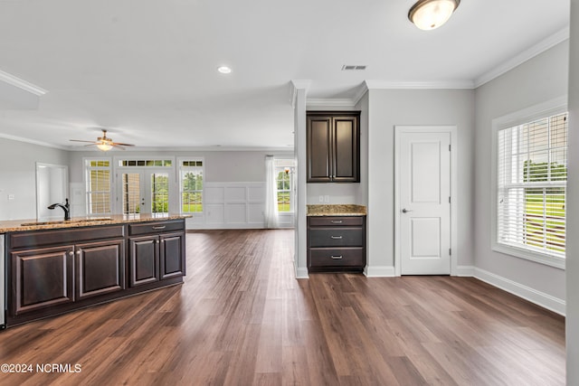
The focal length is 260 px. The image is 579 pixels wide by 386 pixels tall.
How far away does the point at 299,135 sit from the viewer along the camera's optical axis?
3598 mm

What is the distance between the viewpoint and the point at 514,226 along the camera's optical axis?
3010 millimetres

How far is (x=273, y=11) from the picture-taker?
2135 mm

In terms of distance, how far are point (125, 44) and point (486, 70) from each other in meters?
4.12

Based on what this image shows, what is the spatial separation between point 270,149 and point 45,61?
5899 millimetres

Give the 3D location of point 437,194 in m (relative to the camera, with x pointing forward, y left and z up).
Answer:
(3.56, -2.04, -0.02)

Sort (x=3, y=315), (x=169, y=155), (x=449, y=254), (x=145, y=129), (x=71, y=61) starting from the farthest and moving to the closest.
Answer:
1. (x=169, y=155)
2. (x=145, y=129)
3. (x=449, y=254)
4. (x=71, y=61)
5. (x=3, y=315)

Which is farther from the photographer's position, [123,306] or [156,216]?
[156,216]

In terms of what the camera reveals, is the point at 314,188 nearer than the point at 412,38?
No

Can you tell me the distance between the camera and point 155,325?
7.55 ft

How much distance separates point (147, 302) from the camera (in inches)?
110

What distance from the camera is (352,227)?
373 cm

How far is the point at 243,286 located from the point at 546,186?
352cm

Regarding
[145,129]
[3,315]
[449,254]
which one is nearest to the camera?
[3,315]

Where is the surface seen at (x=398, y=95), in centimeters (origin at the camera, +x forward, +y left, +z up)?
(358, -151, 135)

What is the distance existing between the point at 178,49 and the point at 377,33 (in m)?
2.00

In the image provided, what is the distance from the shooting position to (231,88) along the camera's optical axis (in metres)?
3.69

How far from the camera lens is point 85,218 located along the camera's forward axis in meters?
3.03

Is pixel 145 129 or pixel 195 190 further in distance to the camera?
pixel 195 190

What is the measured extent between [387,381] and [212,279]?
2.55m

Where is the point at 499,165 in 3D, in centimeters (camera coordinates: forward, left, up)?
(317, -258, 33)

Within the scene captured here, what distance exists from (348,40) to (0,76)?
4.16 m

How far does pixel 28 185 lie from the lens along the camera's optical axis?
6.77m
